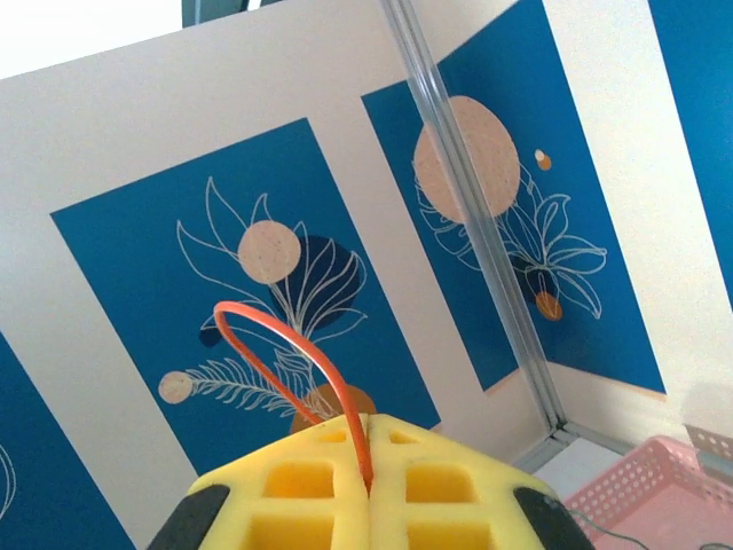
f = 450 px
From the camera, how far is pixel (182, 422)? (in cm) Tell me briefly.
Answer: 69.7 centimetres from the camera.
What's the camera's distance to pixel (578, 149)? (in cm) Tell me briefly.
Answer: About 62.6 centimetres from the camera.
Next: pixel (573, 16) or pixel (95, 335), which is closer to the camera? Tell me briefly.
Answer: Pixel (573, 16) is nearer.
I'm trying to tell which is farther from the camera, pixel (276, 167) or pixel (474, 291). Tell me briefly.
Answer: Pixel (474, 291), it's more distant.
